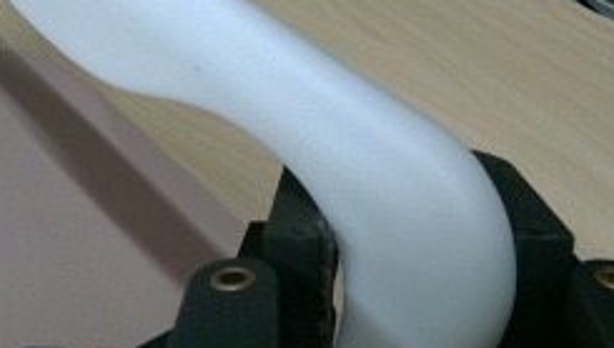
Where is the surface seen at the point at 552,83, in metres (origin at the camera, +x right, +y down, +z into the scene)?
(0.171, -0.063, 0.365)

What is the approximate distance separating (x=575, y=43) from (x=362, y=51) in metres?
0.154

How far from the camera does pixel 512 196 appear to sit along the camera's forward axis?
8.4 cm

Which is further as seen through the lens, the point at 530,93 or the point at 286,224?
the point at 530,93

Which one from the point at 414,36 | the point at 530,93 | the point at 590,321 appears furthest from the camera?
the point at 414,36

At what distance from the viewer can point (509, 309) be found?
75mm

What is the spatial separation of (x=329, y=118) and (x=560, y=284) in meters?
0.040

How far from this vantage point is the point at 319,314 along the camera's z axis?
7.9cm

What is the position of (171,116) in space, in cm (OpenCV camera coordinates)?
(-9.8, -4.3, 40.7)

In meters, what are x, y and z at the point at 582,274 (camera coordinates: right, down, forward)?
(0.037, 0.013, 0.070)

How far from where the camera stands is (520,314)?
0.251 ft

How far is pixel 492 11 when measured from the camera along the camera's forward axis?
0.403 metres

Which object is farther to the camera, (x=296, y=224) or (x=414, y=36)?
(x=414, y=36)

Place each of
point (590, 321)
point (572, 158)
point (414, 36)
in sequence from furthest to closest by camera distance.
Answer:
point (414, 36) > point (572, 158) > point (590, 321)

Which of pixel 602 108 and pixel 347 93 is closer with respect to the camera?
pixel 347 93

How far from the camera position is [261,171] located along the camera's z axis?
37.1cm

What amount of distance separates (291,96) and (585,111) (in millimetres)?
333

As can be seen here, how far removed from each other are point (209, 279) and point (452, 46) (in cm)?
36.0

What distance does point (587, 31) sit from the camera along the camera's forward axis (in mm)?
380

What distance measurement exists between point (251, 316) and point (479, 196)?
0.110 ft

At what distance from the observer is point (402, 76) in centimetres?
38.9

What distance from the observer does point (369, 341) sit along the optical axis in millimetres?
81

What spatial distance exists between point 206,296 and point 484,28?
0.380 meters
